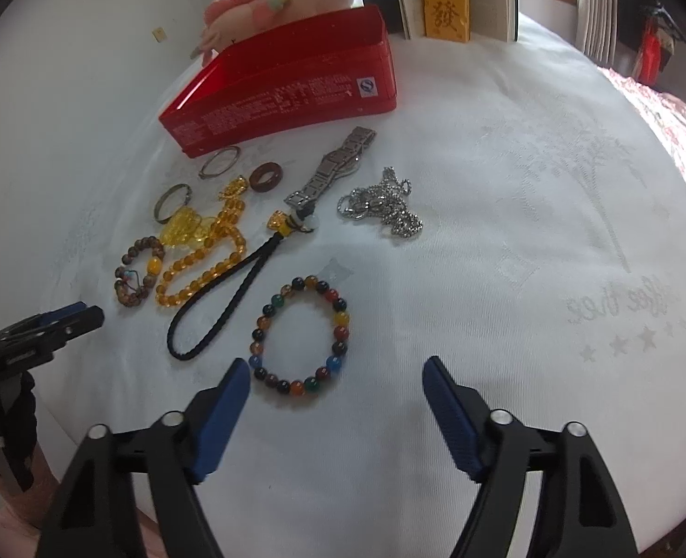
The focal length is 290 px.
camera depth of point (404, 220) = 16.6 cm
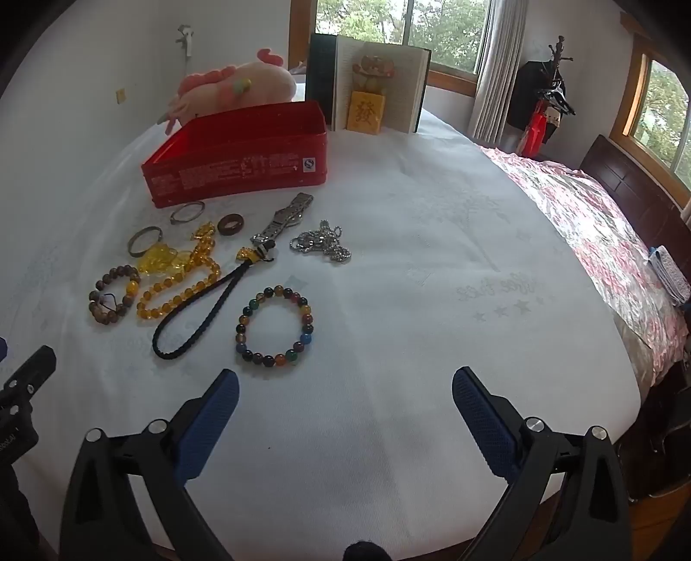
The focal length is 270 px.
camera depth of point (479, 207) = 31.0 cm
